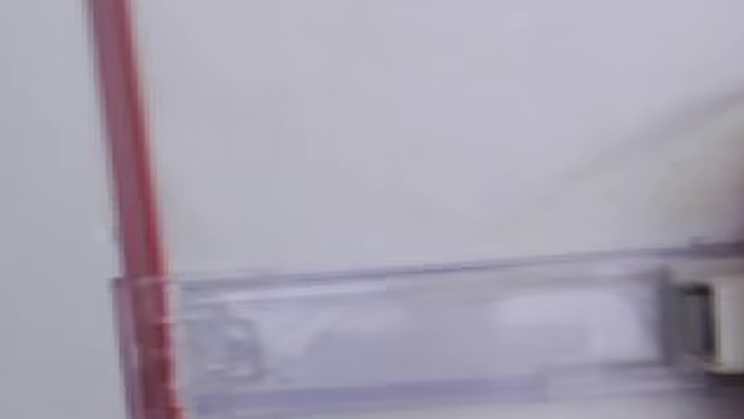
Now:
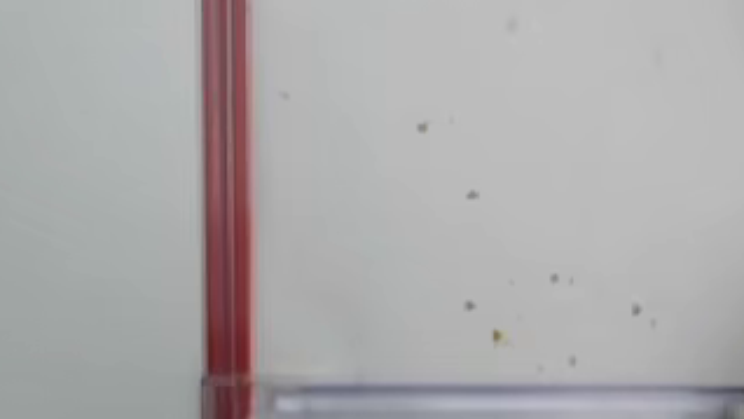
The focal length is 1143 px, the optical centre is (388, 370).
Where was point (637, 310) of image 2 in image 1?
out of view
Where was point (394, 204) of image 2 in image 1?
out of view
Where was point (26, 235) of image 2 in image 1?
out of view
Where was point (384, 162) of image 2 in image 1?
out of view
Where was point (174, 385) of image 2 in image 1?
out of view
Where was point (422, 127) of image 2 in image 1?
out of view
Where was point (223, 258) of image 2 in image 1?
out of view
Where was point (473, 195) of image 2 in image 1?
out of view
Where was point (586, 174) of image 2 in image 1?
out of view
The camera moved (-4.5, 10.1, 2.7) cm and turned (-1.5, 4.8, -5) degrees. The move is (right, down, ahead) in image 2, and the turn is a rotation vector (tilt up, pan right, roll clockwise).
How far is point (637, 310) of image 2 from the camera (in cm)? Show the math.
Match in image 1: out of view, so can't triangulate
Depth: about 26.8 cm
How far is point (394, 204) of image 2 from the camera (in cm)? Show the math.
Match in image 1: out of view, so can't triangulate
Depth: about 26.4 cm
